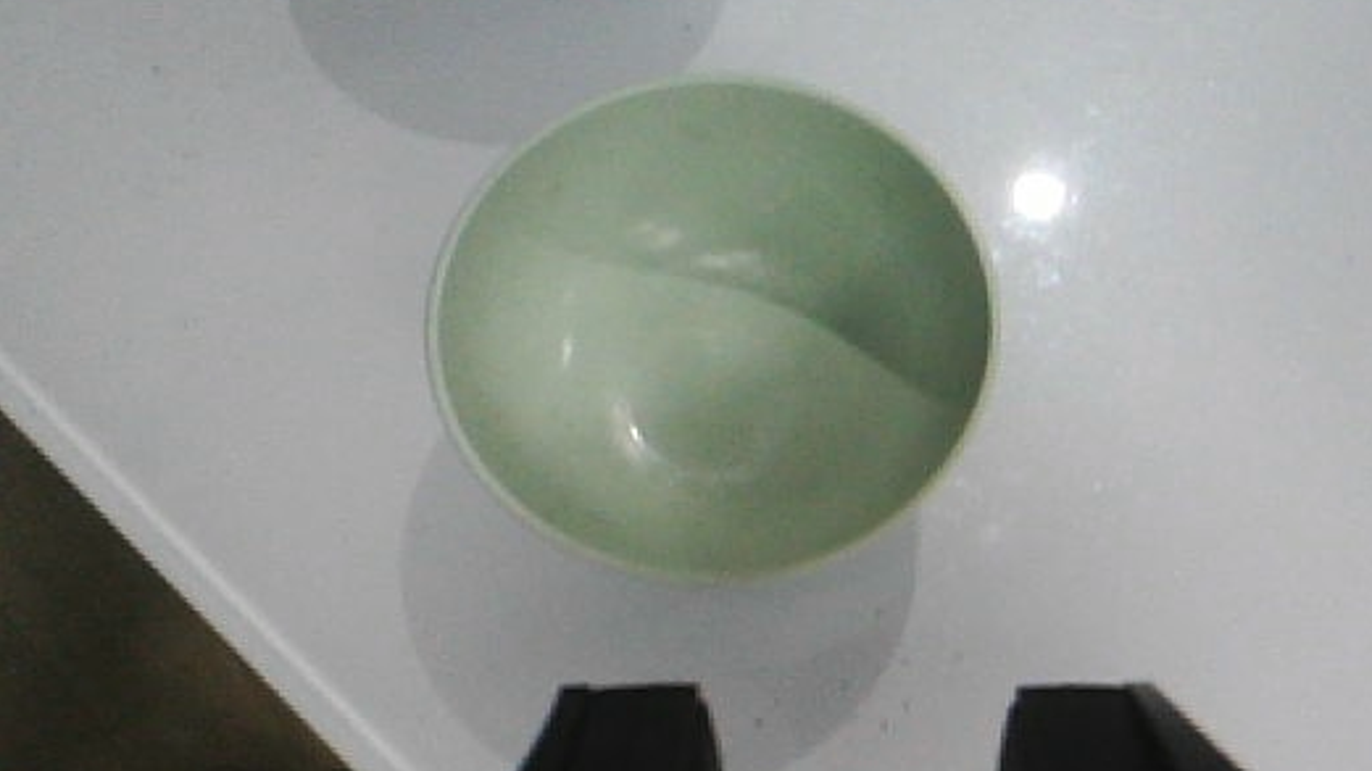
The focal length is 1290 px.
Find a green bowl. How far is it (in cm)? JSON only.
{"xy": [712, 301], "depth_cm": 35.4}
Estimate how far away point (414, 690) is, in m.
0.333
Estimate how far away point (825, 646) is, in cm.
34.0
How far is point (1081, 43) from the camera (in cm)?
40.7
